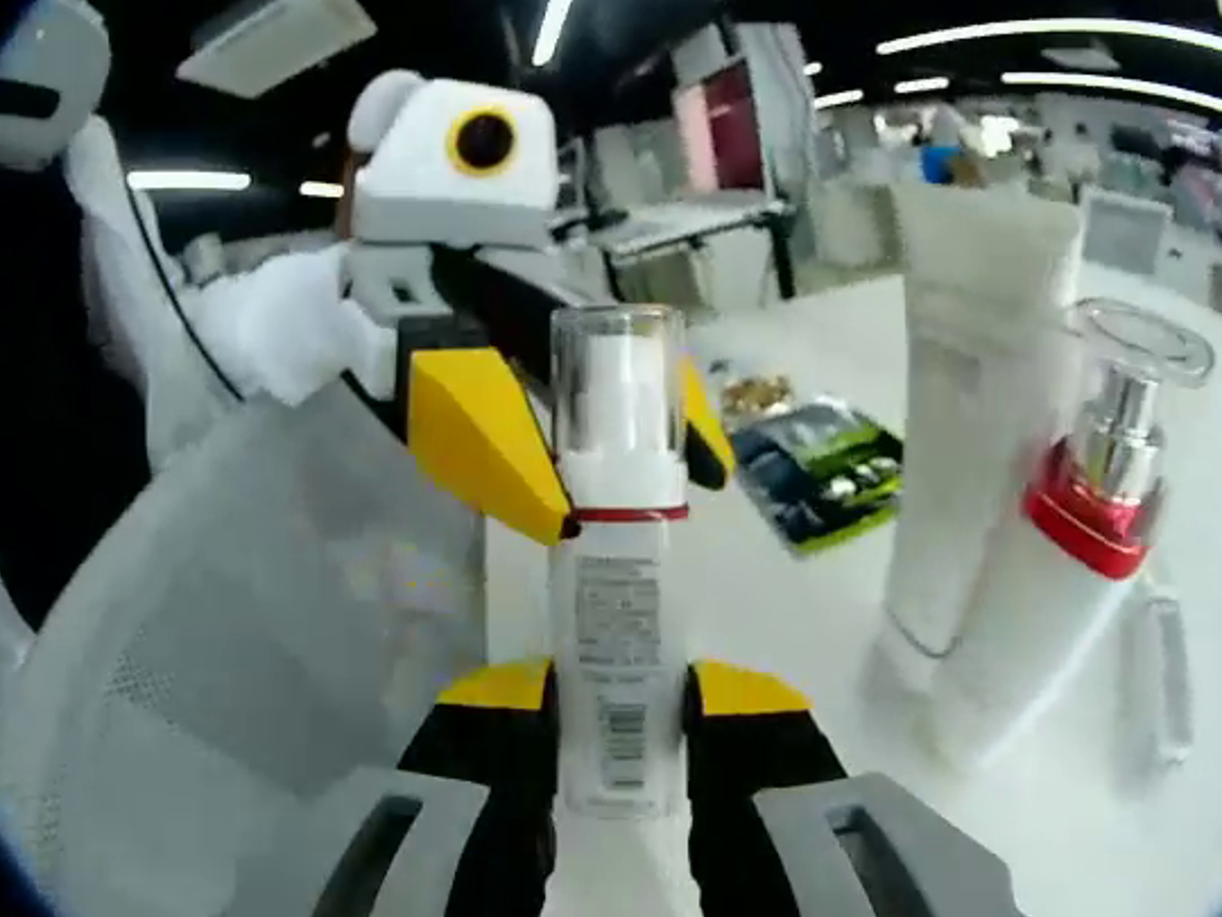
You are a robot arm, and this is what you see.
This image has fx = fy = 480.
I'm wondering whether the small bottle at (x=621, y=424) is less wide than 40 millimetres. True or false?

True.

What is the depth value of the small bottle at (x=621, y=424)? Tell me briefly.

89 millimetres.

